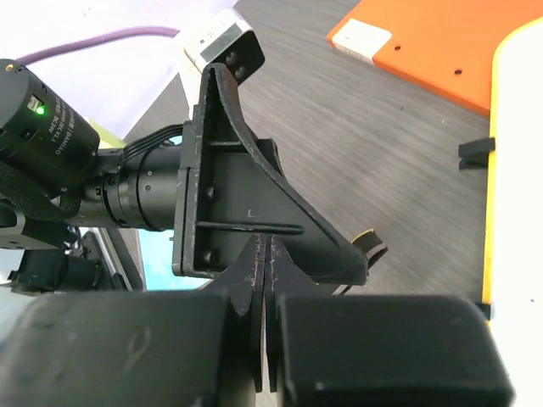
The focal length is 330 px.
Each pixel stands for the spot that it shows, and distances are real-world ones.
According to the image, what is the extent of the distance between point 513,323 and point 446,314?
278 millimetres

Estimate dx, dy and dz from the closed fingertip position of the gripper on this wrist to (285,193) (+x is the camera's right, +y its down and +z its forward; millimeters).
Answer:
(9, -22, 8)

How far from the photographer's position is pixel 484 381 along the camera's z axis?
29mm

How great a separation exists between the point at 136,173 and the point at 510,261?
0.29 m

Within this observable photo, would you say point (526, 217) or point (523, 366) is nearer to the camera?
point (523, 366)

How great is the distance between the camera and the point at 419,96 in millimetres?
399

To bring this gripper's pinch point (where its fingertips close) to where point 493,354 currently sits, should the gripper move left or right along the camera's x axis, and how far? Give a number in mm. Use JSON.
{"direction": "right", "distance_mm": 23}

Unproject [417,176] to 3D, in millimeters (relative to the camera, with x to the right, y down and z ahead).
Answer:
(160, -29, 365)

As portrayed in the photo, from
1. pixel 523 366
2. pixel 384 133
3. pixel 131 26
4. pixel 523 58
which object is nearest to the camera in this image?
pixel 523 366

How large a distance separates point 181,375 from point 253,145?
0.13m

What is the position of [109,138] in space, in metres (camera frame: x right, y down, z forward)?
(-0.297, -0.117, 0.600)

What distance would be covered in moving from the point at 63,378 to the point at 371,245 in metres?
0.20

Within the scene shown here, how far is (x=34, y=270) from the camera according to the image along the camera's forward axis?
0.46 meters

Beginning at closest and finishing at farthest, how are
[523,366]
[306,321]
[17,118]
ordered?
[306,321], [17,118], [523,366]

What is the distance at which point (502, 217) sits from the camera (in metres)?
0.28

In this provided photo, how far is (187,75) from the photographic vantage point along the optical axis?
20.4 centimetres

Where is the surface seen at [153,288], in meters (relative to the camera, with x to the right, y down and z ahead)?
(-0.182, 0.130, 0.504)

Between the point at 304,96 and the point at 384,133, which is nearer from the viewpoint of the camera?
the point at 384,133

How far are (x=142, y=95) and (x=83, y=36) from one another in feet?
0.51

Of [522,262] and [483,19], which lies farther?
[483,19]

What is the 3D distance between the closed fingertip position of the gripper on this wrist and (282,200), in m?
0.02

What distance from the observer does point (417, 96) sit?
40.1cm

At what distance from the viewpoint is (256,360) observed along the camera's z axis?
0.233ft

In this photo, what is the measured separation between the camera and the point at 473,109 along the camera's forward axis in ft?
1.17

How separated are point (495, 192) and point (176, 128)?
0.27 meters

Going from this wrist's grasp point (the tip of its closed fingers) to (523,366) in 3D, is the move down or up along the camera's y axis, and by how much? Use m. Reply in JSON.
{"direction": "down", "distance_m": 0.097}

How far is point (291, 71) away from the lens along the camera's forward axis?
0.53 metres
